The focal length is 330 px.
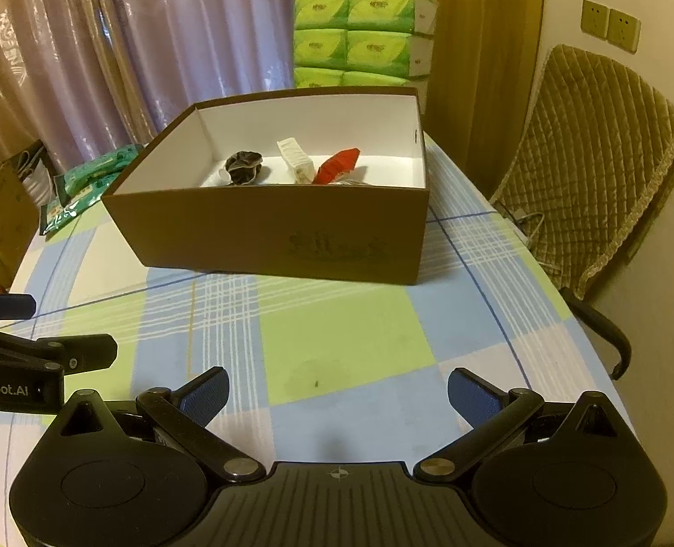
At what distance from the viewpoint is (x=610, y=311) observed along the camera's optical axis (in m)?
0.645

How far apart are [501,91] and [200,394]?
95.6 cm

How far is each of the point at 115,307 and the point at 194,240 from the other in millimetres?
145

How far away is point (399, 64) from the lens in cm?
46.7

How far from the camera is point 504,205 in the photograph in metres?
0.874

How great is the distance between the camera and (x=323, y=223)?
28.0cm

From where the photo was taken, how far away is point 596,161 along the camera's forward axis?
0.532 meters

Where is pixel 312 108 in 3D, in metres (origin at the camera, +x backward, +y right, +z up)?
(-0.431, -0.035, 0.233)

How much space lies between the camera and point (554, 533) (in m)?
0.031

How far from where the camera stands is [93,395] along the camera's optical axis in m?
0.071

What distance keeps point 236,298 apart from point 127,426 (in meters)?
0.268

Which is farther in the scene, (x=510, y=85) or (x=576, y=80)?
(x=510, y=85)

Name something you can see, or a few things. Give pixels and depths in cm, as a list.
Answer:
- quilted chair (599, 168): 52.9 cm

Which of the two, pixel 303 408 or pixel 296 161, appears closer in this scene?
pixel 303 408

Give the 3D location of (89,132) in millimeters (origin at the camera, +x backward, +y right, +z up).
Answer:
(-1135, -1141, 672)

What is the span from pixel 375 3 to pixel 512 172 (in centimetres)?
61.2

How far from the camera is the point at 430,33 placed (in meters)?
0.458

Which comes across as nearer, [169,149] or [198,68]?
[169,149]
